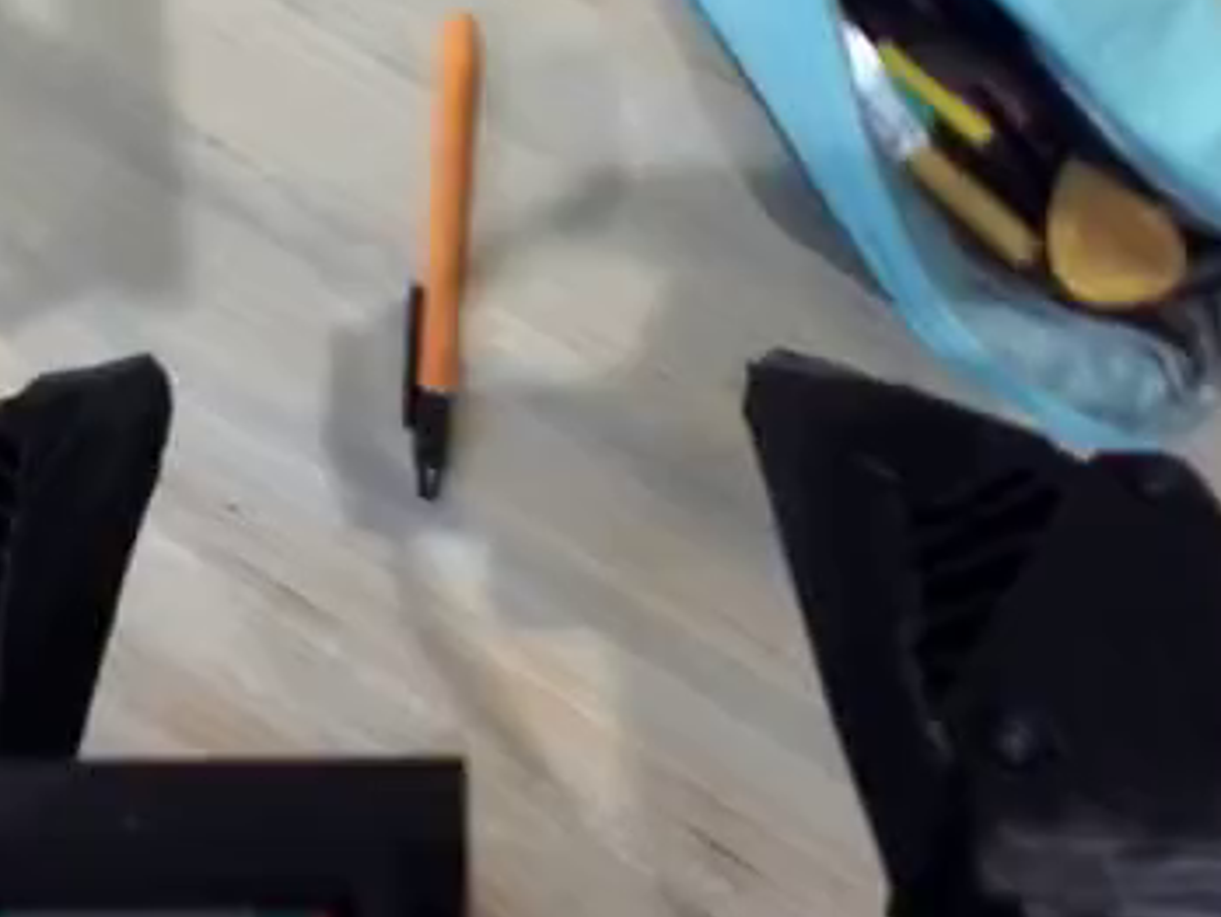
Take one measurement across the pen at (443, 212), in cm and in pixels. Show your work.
Real span ≈ 14.5 cm
Edges: (425, 498), (456, 16)
Span in pixels = √((456 - 425)² + (498 - 16)²) = 483 px
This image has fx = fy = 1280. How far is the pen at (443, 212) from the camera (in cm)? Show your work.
Distance = focal length · real span / span in pixels = 1280 · 14.5 / 483 = 38.4 cm
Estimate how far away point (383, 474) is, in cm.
39.6
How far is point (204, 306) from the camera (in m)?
0.401
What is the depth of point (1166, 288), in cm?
33.2
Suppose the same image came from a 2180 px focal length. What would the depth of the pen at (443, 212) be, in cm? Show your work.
Distance = focal length · real span / span in pixels = 2180 · 14.5 / 483 = 65.4 cm
